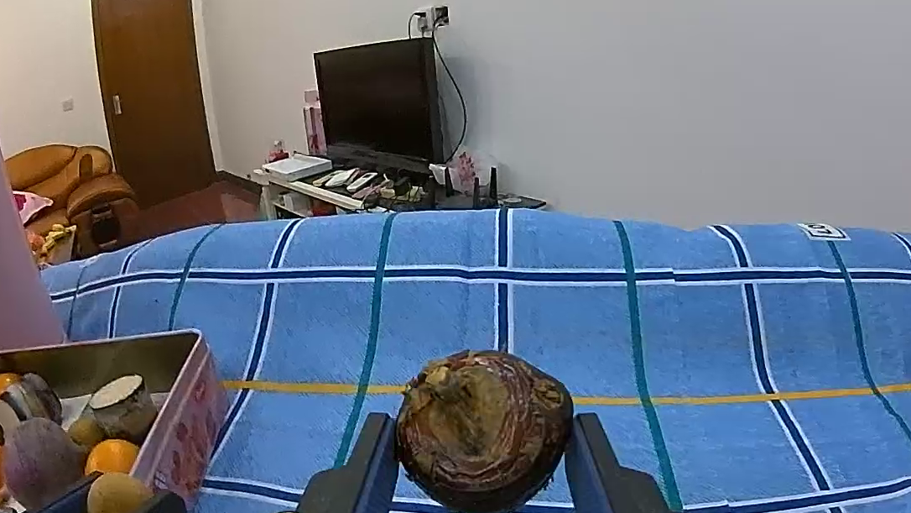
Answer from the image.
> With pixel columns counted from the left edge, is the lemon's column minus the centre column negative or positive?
Negative
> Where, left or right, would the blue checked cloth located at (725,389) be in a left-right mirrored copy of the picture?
Left
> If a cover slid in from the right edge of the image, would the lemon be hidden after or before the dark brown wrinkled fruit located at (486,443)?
After
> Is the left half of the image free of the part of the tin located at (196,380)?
No
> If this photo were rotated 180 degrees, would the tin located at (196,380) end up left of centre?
No
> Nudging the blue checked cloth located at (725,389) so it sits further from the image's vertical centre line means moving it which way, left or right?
Right
